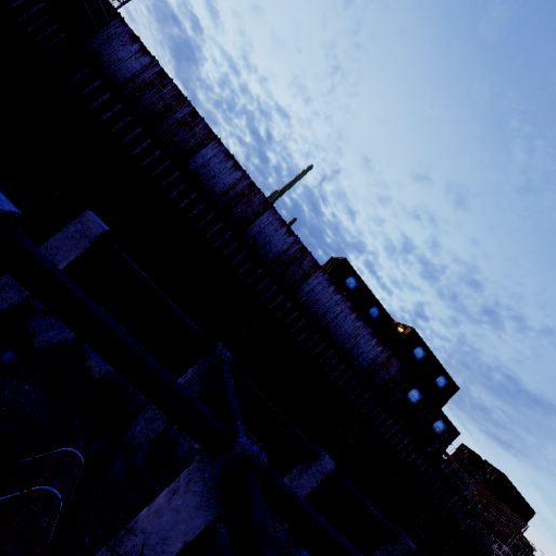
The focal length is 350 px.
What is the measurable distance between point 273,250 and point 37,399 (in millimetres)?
11223

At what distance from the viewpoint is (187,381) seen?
9962mm

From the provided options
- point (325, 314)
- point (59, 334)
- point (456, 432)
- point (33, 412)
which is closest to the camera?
point (33, 412)

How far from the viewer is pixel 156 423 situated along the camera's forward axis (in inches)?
389

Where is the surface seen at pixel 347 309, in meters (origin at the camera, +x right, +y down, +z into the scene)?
(3.81, 1.73, 18.61)

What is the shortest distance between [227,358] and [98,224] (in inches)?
195

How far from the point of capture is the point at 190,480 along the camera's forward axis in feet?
17.5

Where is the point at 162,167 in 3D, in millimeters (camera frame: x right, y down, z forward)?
(-4386, -4243, 13720)

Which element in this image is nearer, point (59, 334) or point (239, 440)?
point (239, 440)

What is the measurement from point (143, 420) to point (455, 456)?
1470 inches

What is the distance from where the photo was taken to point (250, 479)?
475 cm

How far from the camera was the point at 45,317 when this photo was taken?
32.5 ft

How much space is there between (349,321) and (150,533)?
1490 cm

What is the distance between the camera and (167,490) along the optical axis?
5.60 m

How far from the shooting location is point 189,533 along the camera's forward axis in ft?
17.0

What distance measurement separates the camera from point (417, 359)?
2276cm

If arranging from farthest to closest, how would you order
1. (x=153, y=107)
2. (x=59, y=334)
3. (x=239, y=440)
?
1. (x=153, y=107)
2. (x=59, y=334)
3. (x=239, y=440)

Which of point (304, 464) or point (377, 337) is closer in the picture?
point (304, 464)

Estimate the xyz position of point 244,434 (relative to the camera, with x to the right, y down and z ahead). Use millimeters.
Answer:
(-517, 2479, 5464)

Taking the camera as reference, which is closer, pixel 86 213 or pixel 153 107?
pixel 86 213

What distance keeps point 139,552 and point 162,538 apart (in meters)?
0.35

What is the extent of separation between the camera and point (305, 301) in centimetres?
1805

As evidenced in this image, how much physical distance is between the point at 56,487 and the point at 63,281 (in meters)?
4.64
